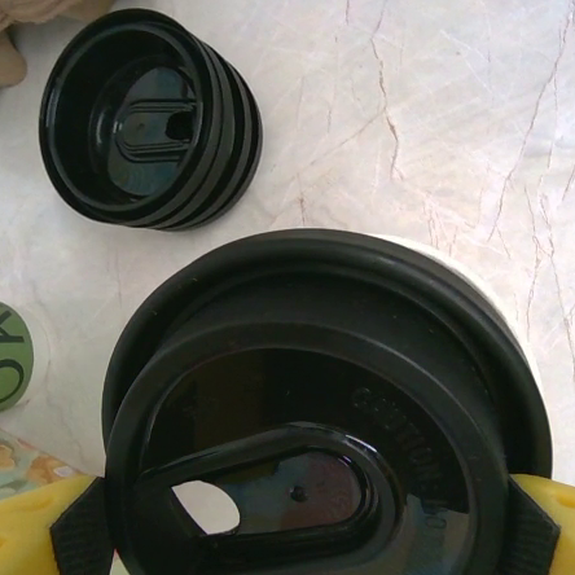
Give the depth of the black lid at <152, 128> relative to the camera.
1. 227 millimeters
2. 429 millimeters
1. 227 millimeters
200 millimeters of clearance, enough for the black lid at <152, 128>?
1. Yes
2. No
1. Yes
